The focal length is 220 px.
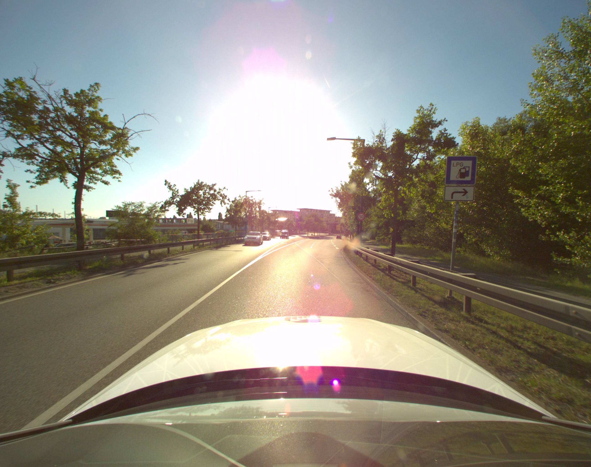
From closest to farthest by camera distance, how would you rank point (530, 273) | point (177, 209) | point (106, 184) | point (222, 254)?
point (530, 273) → point (106, 184) → point (222, 254) → point (177, 209)

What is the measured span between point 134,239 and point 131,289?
48.4 ft

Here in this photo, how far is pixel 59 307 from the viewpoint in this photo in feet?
14.6

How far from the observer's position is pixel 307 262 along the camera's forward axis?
39.1ft

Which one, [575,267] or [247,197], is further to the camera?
[247,197]

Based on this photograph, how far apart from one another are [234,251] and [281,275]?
10394 millimetres

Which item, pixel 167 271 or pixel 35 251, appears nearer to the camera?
pixel 167 271

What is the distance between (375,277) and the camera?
7032 mm

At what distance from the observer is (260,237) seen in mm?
27451

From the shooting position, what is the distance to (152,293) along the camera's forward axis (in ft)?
17.9

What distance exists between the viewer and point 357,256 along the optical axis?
44.6ft

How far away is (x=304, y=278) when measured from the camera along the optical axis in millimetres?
7633

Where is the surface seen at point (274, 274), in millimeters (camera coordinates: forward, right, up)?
(8301, -926, -1556)

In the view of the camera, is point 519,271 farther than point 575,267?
Yes

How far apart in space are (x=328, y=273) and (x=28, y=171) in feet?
36.4

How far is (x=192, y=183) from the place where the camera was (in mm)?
20011

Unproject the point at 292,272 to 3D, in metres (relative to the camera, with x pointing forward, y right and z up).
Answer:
(8.66, -0.27, -1.56)

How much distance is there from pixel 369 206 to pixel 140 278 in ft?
50.8

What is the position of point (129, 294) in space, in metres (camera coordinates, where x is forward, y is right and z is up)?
(5.38, -4.14, -1.50)

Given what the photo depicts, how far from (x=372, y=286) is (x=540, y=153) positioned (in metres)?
6.99

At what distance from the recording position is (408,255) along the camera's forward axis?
1523 cm

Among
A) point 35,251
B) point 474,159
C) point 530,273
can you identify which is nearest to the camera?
point 474,159

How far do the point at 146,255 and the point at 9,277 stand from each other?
19.5ft
